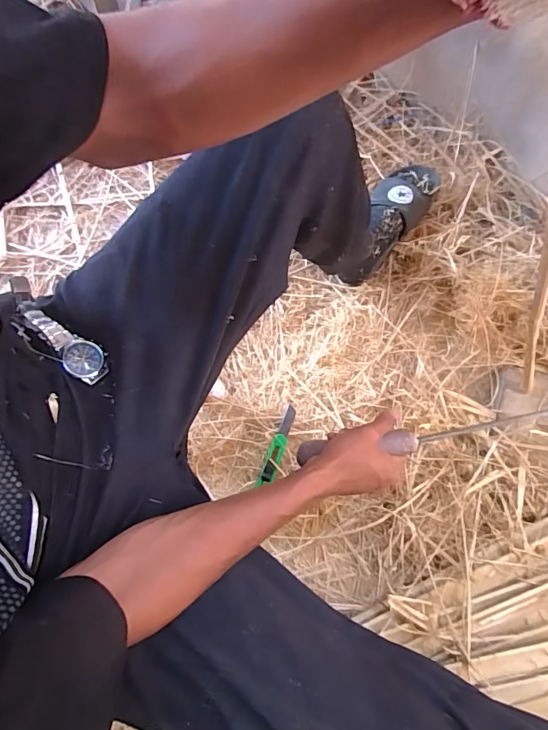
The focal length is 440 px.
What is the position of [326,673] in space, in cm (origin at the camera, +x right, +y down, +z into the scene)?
(4.7, 27.9, 39.6)

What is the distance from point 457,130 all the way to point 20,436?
0.94m

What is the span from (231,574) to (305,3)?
439 mm

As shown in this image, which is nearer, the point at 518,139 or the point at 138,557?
the point at 138,557

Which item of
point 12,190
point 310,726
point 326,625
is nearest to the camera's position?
point 12,190

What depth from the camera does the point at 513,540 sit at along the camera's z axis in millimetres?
606

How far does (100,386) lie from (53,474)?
0.312 ft

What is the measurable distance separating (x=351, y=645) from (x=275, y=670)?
0.10m

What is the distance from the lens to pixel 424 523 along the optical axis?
2.117ft

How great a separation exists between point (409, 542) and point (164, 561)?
419 millimetres

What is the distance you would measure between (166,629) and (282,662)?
107 millimetres

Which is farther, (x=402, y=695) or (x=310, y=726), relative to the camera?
(x=402, y=695)

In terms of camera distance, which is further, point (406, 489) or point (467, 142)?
point (467, 142)

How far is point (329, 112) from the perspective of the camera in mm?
376

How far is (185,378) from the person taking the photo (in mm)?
411

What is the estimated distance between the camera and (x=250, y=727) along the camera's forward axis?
1.138ft

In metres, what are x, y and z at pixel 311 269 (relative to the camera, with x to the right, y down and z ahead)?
(0.072, -0.188, 0.864)

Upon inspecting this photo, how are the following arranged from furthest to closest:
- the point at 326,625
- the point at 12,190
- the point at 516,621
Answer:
the point at 516,621, the point at 326,625, the point at 12,190

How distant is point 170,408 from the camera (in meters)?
0.41

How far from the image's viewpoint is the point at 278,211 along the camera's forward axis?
399 millimetres

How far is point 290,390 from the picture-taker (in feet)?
2.46

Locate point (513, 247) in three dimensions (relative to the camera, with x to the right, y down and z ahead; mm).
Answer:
(435, -215, 804)

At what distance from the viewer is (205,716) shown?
0.35 meters
